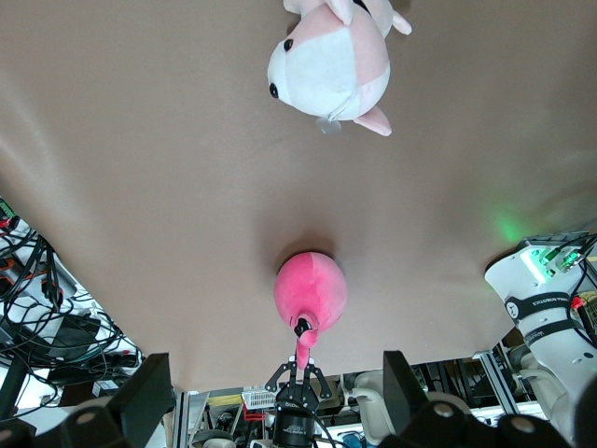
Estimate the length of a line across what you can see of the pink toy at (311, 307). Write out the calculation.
Actual size ~ 13.7 cm
Endpoints: (281, 318), (346, 295)
Size in the image = sqrt((346 - 281)**2 + (318 - 295)**2) = 69 px
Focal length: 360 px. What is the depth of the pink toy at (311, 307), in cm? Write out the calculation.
Distance from the camera = focal length * actual size / size in the image = 360 * 13.7 / 69 = 71.5 cm
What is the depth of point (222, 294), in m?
0.848
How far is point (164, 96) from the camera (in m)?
0.476
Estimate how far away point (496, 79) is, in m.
0.509
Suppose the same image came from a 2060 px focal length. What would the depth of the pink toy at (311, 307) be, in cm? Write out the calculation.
Distance from the camera = focal length * actual size / size in the image = 2060 * 13.7 / 69 = 409.0 cm
